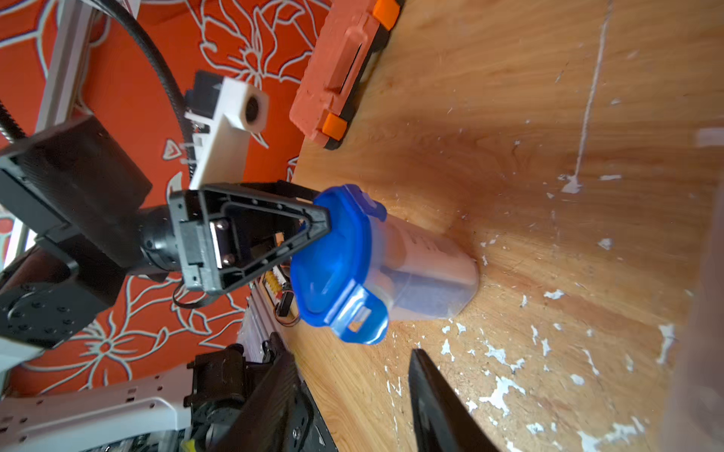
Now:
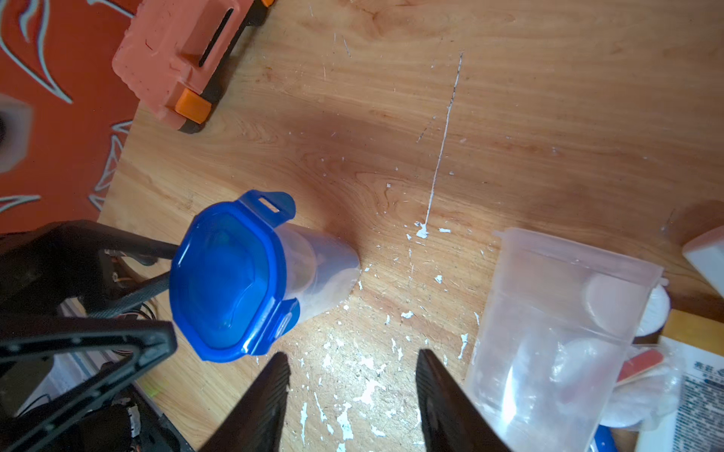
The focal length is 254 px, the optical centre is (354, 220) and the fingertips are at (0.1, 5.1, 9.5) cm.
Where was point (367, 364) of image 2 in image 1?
[497, 357]
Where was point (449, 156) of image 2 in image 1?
[609, 81]
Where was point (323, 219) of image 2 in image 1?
[439, 196]
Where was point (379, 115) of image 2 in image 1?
[502, 73]
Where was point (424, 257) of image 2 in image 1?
[576, 217]
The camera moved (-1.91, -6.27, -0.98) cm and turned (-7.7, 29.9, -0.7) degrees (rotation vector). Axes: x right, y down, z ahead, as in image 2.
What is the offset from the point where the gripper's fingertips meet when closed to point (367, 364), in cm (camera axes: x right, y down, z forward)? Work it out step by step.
In image 1: (497, 357)
Lens distortion: small
Without the rotation = (497, 357) rotated by (7.7, -29.9, 0.7) degrees = (347, 302)
Parallax in y = 302 - 364 = -62 px
Pixels from centre = 302 - 220 = 82 px
Depth = (focal length * move down - pixels from centre * move ahead) / parallax = (254 * (-6.27) - 82 * (-0.98)) / (-62) = (-1592.58 - (-80.36)) / (-62) = -1512.22 / (-62) = 24.4 cm
Right of the camera ~ 1.3 cm
Down from the camera ~ 13.0 cm
From the fingertips = (right, down, depth) - fingertips = (1.3, 13.0, 24.4) - (0.1, 5.1, 9.5) = (1.2, 7.9, 14.9) cm
Between the fingers? no
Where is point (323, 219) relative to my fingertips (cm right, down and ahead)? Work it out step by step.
In image 1: (439, 196)
Lens distortion: small
Without the rotation = (439, 196) rotated by (7.7, -29.9, 0.7) degrees = (303, 162)
Parallax in y = 162 - 219 = -57 px
Pixels from centre = 162 - 220 = -58 px
Depth = (focal length * move down - pixels from centre * move ahead) / parallax = (254 * (-6.27) - (-58) * (-0.98)) / (-57) = (-1592.58 - 56.84) / (-57) = -1649.42 / (-57) = 28.9 cm
Right of the camera = (x - centre x) * depth / focal length = (323 - 354) * 28.9 / 254 = -3.5 cm
Down from the camera = (y - centre y) * depth / focal length = (219 - 220) * 28.9 / 254 = -0.1 cm
From the fingertips = (right, down, depth) - fingertips = (-3.5, -0.1, 28.9) - (0.1, 5.1, 9.5) = (-3.6, -5.2, 19.4) cm
Between the fingers? no
